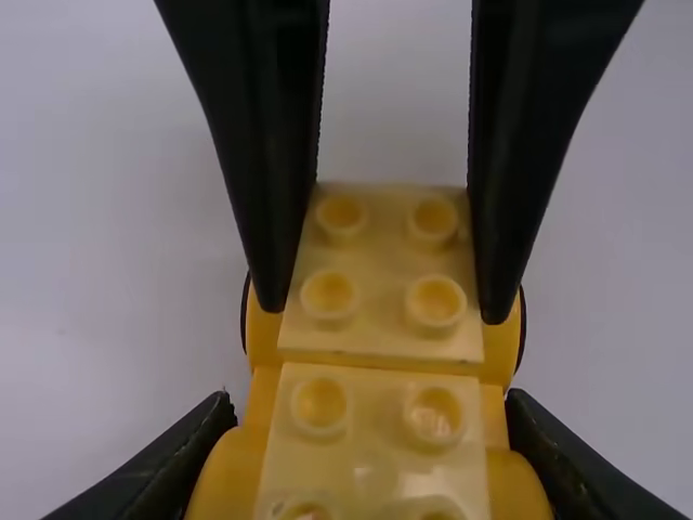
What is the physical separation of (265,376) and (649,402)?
0.096 m

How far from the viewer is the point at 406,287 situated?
0.068m

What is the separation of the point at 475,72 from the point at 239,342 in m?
0.088

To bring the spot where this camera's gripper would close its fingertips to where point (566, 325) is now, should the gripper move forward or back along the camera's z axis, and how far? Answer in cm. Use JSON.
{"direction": "forward", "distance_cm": 2.3}

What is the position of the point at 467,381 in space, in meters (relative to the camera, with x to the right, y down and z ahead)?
(0.017, 0.018, 0.063)

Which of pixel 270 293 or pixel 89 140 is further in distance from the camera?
pixel 89 140

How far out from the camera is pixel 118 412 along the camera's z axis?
105 mm

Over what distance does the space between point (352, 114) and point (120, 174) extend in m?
0.095

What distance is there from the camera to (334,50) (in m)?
0.212

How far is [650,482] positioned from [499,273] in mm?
72

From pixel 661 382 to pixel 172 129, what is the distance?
19.0cm

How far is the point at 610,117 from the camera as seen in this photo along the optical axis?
176mm

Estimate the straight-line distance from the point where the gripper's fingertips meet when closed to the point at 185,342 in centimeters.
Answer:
5.4

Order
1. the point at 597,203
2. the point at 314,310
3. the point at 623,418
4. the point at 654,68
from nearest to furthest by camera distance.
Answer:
the point at 314,310, the point at 623,418, the point at 597,203, the point at 654,68

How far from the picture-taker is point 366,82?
0.635 feet

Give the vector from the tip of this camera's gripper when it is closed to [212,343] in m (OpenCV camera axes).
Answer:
(-0.040, -0.012, 0.021)

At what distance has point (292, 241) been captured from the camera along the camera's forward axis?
7.0 centimetres

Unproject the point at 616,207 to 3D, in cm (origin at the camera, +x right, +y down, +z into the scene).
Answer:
(9.0, -2.0, 14.5)

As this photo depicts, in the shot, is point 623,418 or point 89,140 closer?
point 623,418

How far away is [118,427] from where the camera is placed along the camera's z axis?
10.3 cm

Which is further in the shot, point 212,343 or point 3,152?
point 3,152

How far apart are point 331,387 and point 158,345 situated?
0.247ft

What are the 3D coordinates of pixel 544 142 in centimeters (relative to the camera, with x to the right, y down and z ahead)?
(2.4, -1.5, 5.3)

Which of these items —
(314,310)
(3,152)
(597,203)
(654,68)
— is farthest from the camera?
(654,68)

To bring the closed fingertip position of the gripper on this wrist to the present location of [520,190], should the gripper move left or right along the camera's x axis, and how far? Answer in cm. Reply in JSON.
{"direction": "right", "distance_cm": 2.2}

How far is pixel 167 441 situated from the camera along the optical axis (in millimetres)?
68

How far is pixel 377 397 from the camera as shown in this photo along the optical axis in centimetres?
6.0
